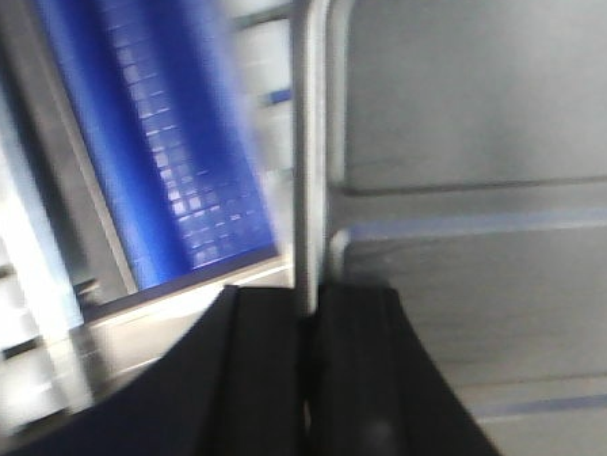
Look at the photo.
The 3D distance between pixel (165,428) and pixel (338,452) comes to two centimetres.
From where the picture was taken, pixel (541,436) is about fourteen centimetres away.
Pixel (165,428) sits seven centimetres from the camera.
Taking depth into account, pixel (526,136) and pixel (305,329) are five centimetres apart.
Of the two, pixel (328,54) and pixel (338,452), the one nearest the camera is pixel (338,452).
